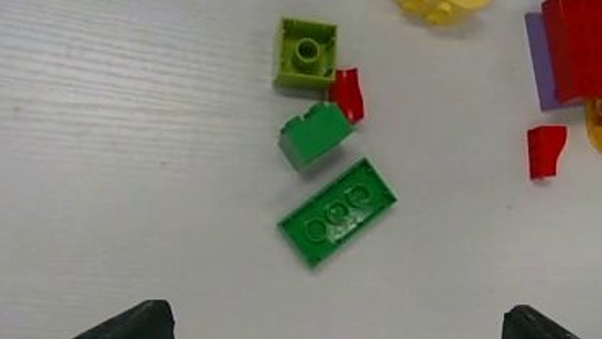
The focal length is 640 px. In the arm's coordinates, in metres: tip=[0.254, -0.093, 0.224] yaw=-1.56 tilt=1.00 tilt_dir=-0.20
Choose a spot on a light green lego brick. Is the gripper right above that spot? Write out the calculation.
Light green lego brick: at (306, 46)
Spot straight below the gripper: (229, 305)
Gap right in the picture ≈ 0.037 m
Gap up in the picture ≈ 0.141 m
Picture right, in the arm's axes = (cos(yaw), sin(yaw)) = (cos(-1.56), sin(-1.56)) = (0.011, -1.000)
Picture up, in the arm's axes = (-sin(yaw), cos(yaw)) = (1.000, 0.011)
Move = gap right × picture right + gap up × picture up = 0.037 × (0.011, -1.000) + 0.141 × (1.000, 0.011) = (0.141, -0.035) m
New position = tip + move = (0.254, -0.093) + (0.141, -0.035) = (0.395, -0.128) m
Distance to move = √(0.141² + (-0.035)²) = 0.145 m
Lined up (within 0.02 m)? 0.145 ≥ 0.02, so no
